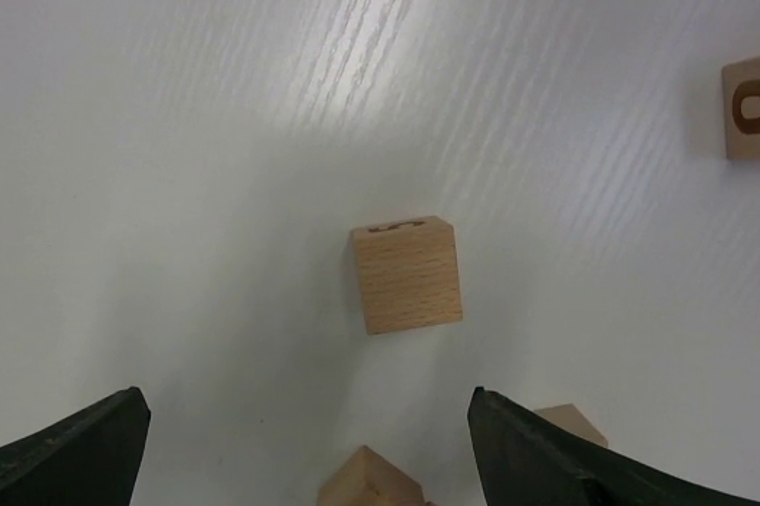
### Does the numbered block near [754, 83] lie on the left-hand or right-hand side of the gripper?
Right, no doubt.

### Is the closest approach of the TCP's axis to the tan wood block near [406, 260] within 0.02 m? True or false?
false

